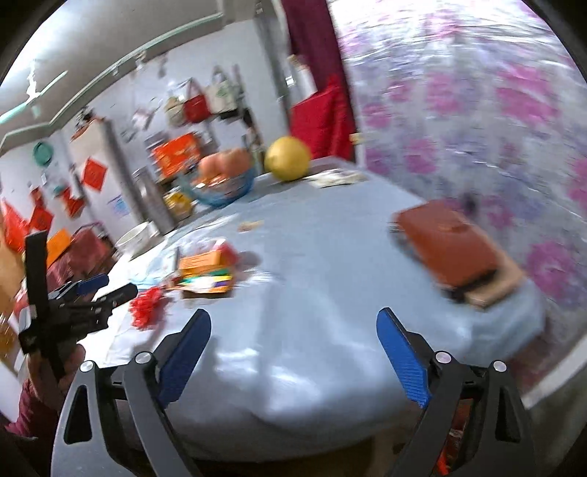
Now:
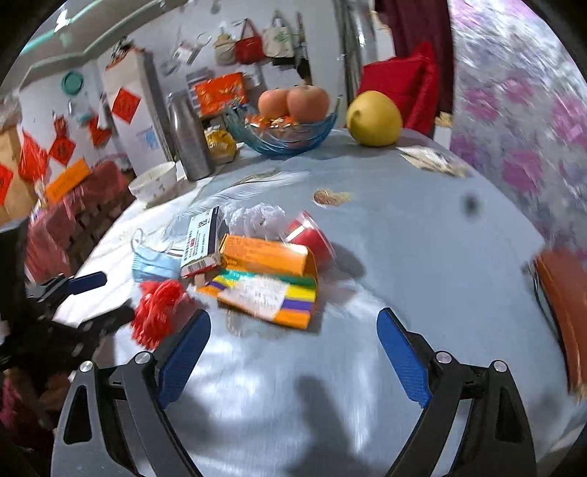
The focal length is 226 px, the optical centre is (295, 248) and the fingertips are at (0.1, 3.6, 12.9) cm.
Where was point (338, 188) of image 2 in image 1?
[256, 218]
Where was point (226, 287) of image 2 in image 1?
[185, 285]
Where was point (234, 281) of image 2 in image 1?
[189, 282]
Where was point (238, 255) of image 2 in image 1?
[187, 265]
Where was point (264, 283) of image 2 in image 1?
[204, 278]
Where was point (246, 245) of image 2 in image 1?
[190, 259]
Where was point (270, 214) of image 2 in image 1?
[207, 242]
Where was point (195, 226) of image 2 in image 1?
[166, 259]
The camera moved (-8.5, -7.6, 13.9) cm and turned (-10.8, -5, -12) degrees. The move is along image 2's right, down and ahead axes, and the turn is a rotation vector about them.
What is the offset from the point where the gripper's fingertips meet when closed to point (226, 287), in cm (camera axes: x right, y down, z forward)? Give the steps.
Same point in image 1: (185, 285)
Lens distortion: small
Corrected for the turn = (185, 285) rotated by (10.8, 5, 12) degrees = (208, 221)
Disparity in y = 221 - 287 = -66 px
Pixels from centre = 221 - 248 = -27 px
Depth = (focal length * move down - pixels from centre * move ahead) / disparity = (226 * (-7.6) - (-27) * 13.9) / (-66) = (-1717.6 - (-375.3)) / (-66) = -1342.3 / (-66) = 20.3 cm
Right of the camera: about -6.5 cm
Down from the camera: about 3.6 cm
From the fingertips = (right, down, depth) - fingertips = (-6.5, 3.6, 20.3) - (0.1, 3.6, 12.9) = (-6.6, 0.0, 7.4) cm
Is that point where the fingertips would close? no
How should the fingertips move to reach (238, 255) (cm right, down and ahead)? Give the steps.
Same point in image 1: (187, 265)
Lens distortion: small
Corrected for the turn = (187, 265) rotated by (10.8, 5, 12) degrees = (212, 202)
Disparity in y = 202 - 255 = -53 px
Pixels from centre = 202 - 248 = -46 px
Depth = (focal length * move down - pixels from centre * move ahead) / disparity = (226 * (-7.6) - (-46) * 13.9) / (-53) = (-1717.6 - (-639.4)) / (-53) = -1078.2 / (-53) = 20.3 cm
Right of the camera: about -5.3 cm
Down from the camera: about 0.6 cm
From the fingertips = (right, down, depth) - fingertips = (-5.3, 0.6, 20.3) - (0.1, 3.6, 12.9) = (-5.4, -3.0, 7.4) cm
Is that point where the fingertips would close? no
